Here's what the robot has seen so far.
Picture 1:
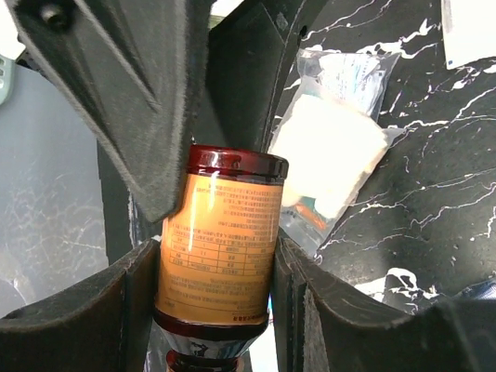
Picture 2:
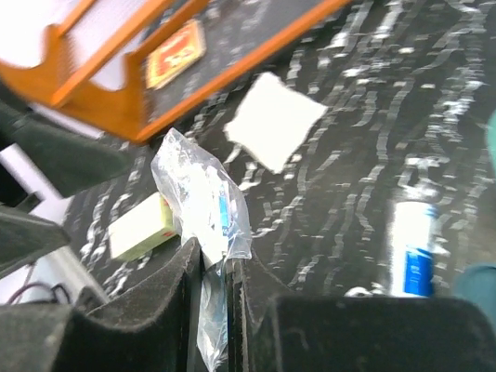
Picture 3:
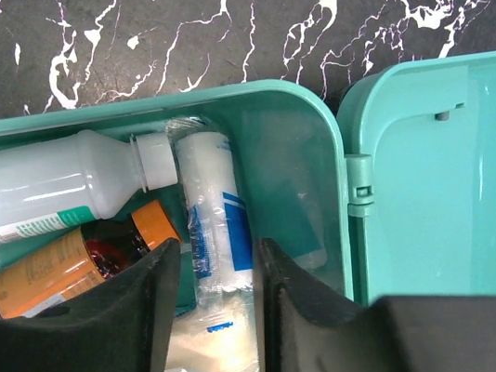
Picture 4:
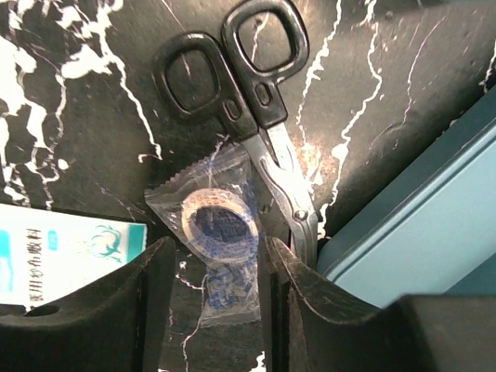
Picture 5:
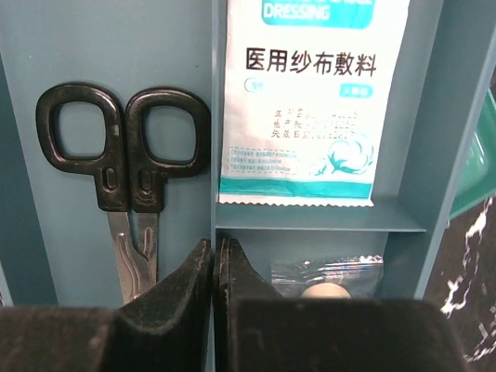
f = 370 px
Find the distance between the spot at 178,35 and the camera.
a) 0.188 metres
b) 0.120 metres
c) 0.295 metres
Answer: b)
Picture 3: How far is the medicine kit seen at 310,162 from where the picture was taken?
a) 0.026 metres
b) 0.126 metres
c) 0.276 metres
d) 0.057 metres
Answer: b)
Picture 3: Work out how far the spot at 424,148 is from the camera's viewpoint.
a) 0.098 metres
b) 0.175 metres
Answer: b)
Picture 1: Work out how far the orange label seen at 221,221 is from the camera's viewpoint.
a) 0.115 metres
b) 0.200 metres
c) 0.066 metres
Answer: a)
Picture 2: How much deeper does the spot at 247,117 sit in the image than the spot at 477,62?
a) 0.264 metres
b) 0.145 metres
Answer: b)
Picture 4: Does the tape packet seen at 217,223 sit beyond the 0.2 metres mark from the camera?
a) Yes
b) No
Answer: b)
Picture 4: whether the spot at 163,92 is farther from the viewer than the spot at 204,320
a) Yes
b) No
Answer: b)
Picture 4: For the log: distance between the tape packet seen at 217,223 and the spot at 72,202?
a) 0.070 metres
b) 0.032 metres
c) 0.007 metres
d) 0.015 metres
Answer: a)
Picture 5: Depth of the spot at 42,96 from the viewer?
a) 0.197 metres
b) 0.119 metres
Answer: b)
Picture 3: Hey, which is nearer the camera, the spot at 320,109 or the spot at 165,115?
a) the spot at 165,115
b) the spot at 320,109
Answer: b)
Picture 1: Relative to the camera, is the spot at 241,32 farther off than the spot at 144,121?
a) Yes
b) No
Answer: a)
